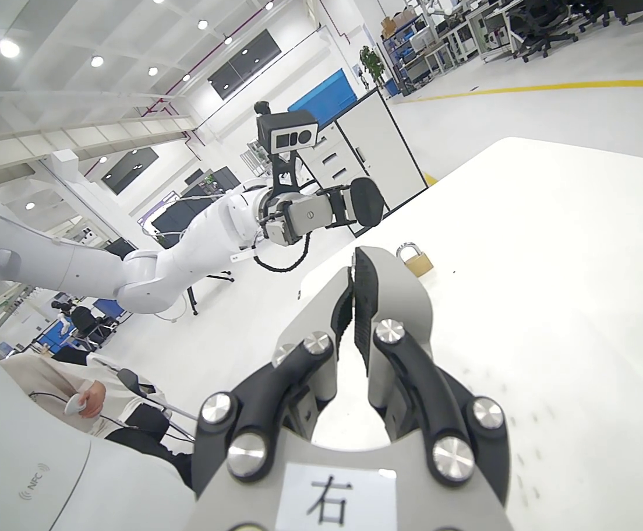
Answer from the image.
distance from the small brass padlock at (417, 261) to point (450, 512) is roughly 41 cm
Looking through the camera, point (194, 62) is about 636 cm away.
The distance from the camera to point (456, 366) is 29 cm.
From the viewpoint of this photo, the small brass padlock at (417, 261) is 43 cm away.
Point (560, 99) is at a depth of 209 cm.
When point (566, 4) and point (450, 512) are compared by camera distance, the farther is point (566, 4).
